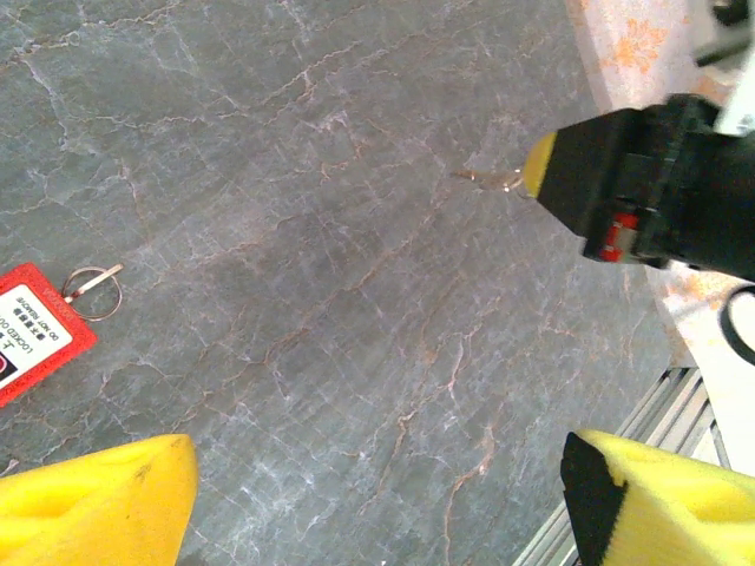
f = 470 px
Looking down the gripper's axis, the fingertips are behind the red lockout tag by 74 mm.
The lateral move that lines the hand up with the red lockout tag is 124 mm to the left.
